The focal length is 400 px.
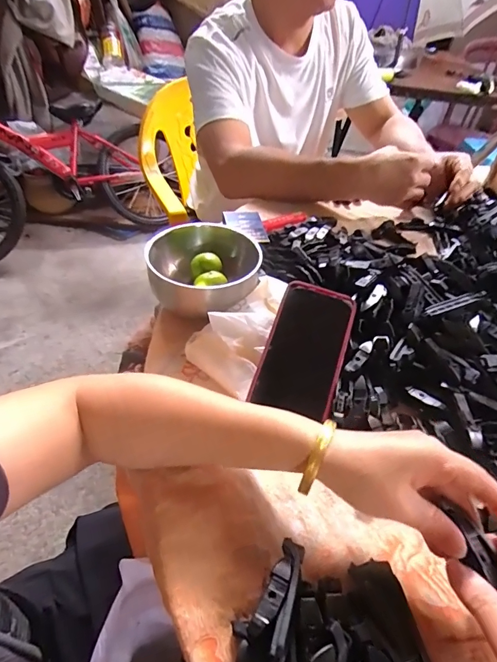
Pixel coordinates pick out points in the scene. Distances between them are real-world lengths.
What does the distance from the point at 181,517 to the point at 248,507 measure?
0.05 m

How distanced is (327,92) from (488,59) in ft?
5.70

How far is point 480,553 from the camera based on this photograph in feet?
0.84

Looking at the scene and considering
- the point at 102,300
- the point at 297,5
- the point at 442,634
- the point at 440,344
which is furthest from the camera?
the point at 102,300

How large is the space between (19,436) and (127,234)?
1591 mm

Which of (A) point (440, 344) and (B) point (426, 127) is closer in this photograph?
(A) point (440, 344)

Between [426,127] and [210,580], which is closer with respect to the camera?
[210,580]

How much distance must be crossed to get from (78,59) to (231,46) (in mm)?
1103

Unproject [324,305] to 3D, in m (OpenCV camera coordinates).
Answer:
(0.088, -0.029, 0.466)

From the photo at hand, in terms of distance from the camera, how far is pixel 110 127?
159.6cm

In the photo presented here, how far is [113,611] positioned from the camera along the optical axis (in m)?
0.38

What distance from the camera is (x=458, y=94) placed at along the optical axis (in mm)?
1546

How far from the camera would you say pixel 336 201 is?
671 mm

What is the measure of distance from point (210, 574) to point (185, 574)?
0.02m

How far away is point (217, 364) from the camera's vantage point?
0.40 metres

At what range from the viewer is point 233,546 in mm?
299

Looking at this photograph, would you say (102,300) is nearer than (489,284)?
No

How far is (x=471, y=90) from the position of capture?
1550 mm

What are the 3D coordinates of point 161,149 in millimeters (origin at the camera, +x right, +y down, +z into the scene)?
(-380, -783, 1726)

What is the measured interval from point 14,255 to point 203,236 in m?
1.42

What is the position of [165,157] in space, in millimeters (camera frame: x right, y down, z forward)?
(-374, -777, 1784)

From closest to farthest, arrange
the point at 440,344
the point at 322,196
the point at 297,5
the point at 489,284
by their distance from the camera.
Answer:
1. the point at 440,344
2. the point at 489,284
3. the point at 322,196
4. the point at 297,5

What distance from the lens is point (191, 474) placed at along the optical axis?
0.33 meters
